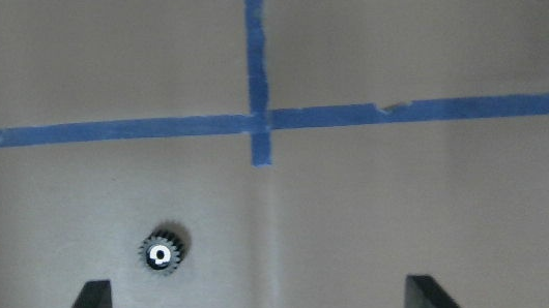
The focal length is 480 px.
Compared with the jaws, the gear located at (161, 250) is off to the left.
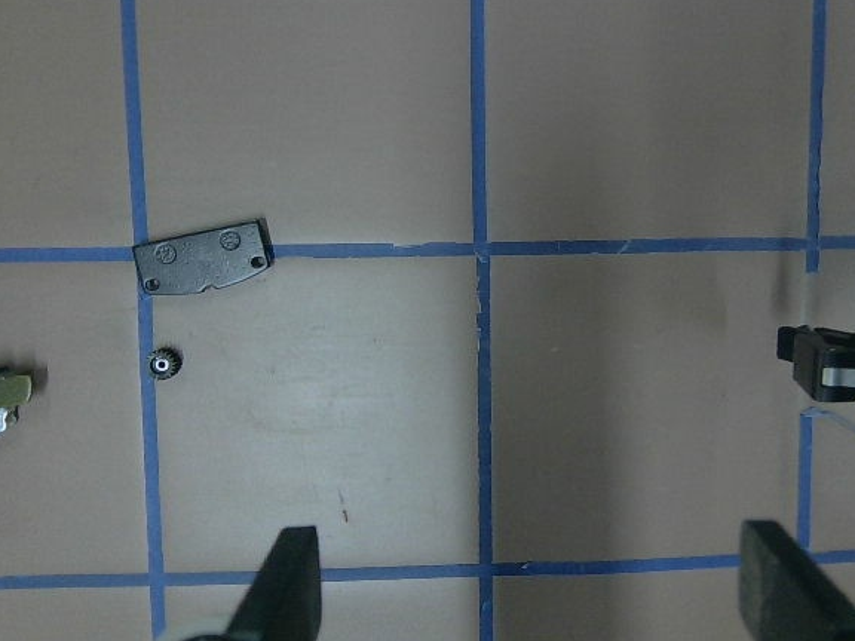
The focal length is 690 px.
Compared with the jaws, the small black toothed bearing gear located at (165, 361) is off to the left.
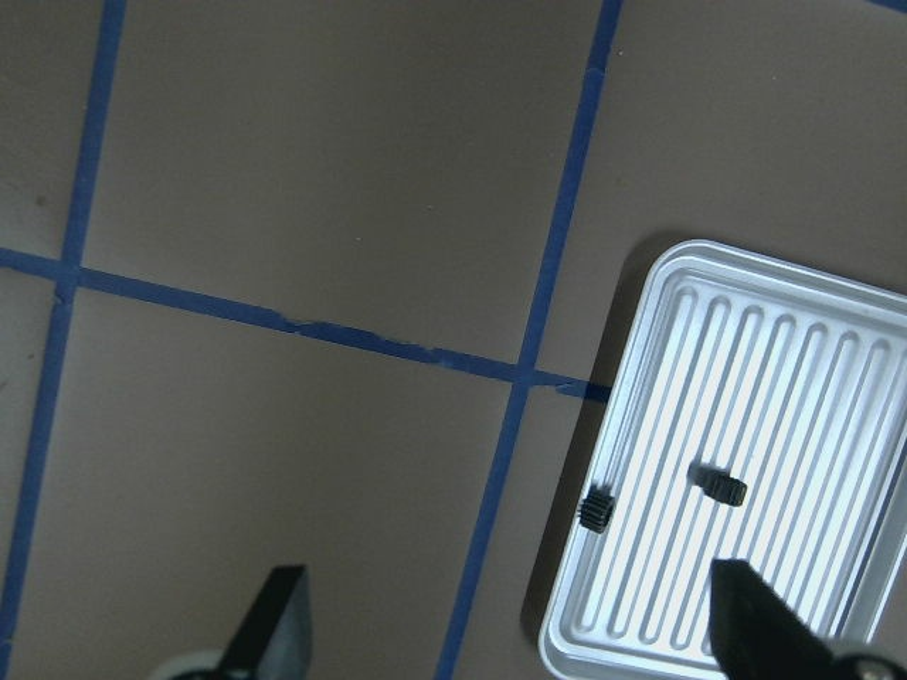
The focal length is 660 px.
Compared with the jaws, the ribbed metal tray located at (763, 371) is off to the right.
